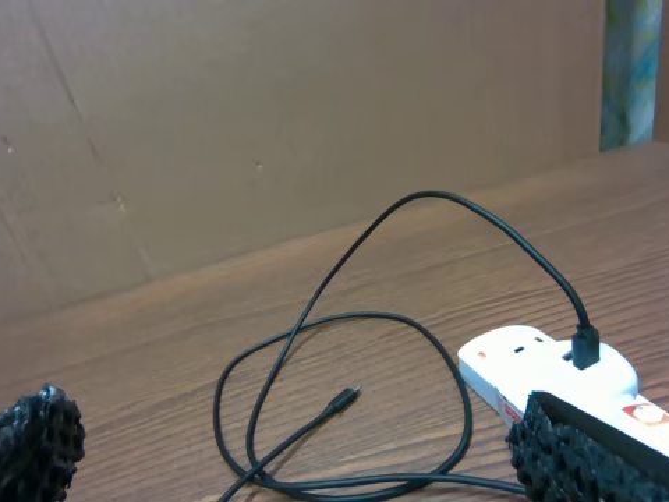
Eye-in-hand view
jaw tips to the black plug at pixel column 584, row 340 forward along the gripper's axis (cm)	14.2
sideways alignment to the black plug at pixel column 584, row 340 (cm)	right 16.0
